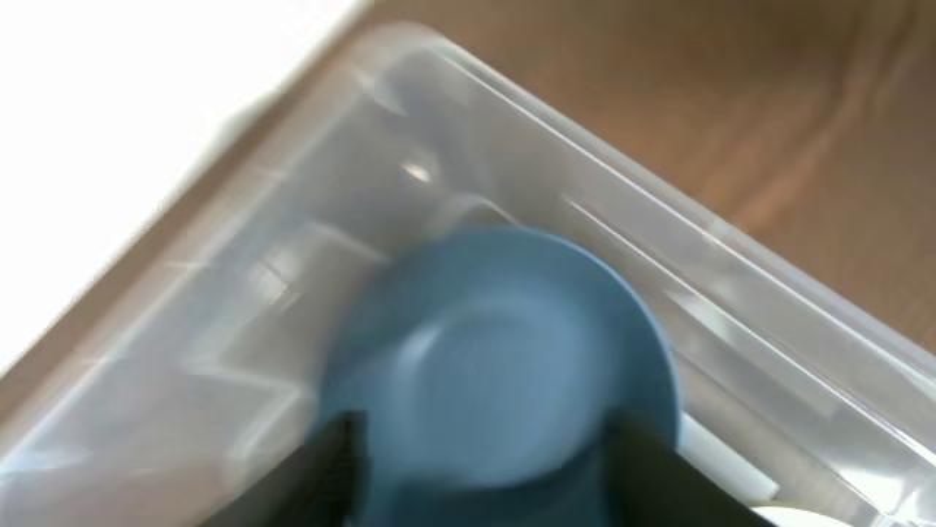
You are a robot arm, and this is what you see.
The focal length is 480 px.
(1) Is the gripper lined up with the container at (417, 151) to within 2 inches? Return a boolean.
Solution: True
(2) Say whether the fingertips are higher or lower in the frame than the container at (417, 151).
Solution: Lower.
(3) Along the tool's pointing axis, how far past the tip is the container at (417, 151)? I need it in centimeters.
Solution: 17.6 centimeters.
